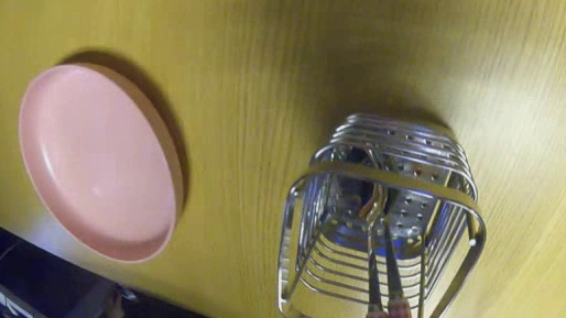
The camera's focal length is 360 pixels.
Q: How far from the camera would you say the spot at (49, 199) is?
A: 343 mm
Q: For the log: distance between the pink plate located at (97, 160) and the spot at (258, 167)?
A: 174 mm
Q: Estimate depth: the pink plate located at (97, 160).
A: 315 mm
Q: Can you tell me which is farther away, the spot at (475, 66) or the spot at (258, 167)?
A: The spot at (258, 167)
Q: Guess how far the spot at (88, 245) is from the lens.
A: 347 mm
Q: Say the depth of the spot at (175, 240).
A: 320 mm
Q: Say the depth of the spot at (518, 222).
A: 189 mm
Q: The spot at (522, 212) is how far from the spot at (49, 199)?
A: 441 mm
